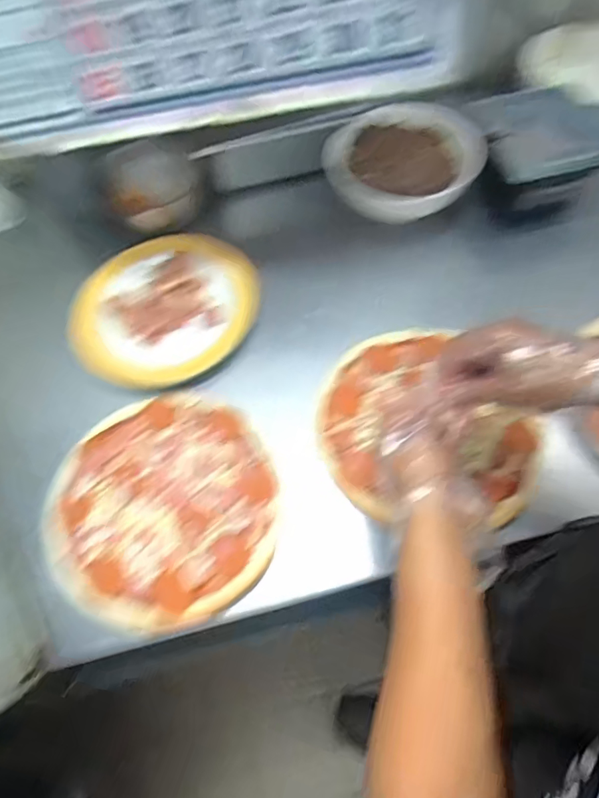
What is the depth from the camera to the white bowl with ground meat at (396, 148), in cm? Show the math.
Edge pixels: (321, 160), (486, 160)
Real size across the view ~ 23.1 cm
Size in pixels = 486 - 321 = 165 px
Focal length ~ 500 px
Depth = focal length * real size / size in pixels = 500 * 23.1 / 165 = 70.0 cm
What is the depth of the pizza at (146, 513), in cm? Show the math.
Edge pixels: (158, 396), (158, 633)
Real size across the view ~ 26.2 cm
Size in pixels = 633 - 396 = 237 px
Depth = focal length * real size / size in pixels = 500 * 26.2 / 237 = 55.3 cm
